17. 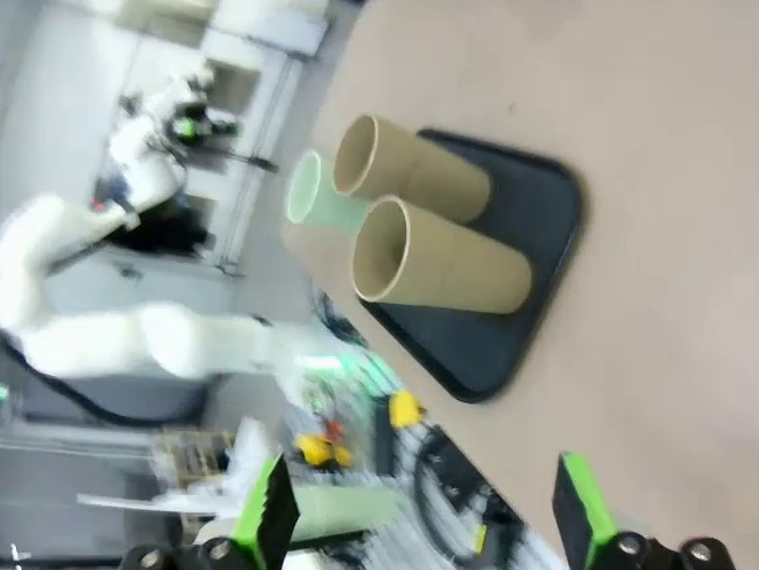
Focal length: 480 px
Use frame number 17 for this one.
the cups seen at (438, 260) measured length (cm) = 17
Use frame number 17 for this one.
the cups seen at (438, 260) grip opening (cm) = 7
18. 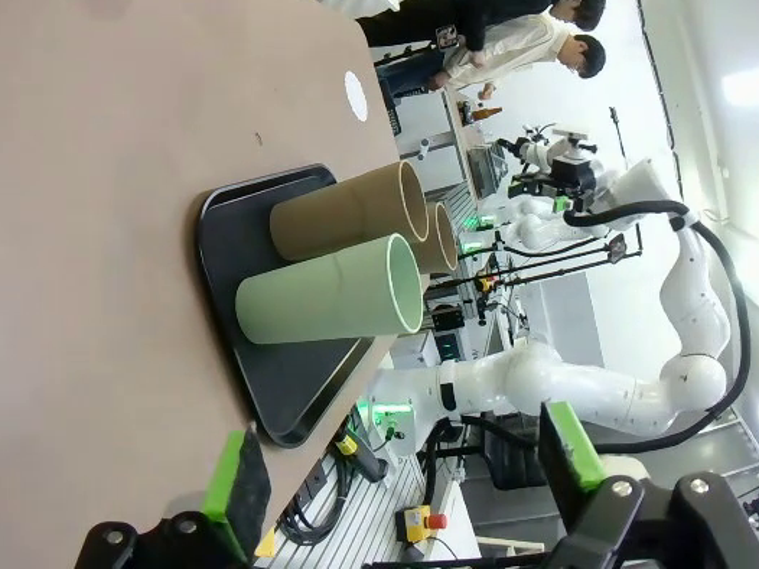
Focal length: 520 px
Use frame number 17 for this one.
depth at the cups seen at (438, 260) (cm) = 37
